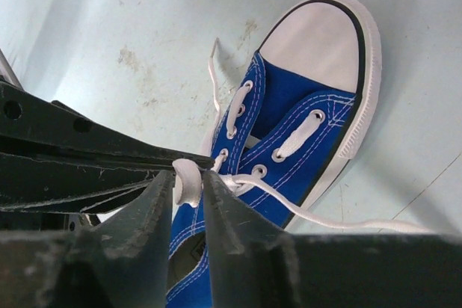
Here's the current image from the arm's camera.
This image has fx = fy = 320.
How far do I need to slide sideways to line up with the shoe, in m? Number only. Positive means right.
0.065
Quick check: fingertips to the shoe, along the approach axis, how far, in m? Number only.
0.050
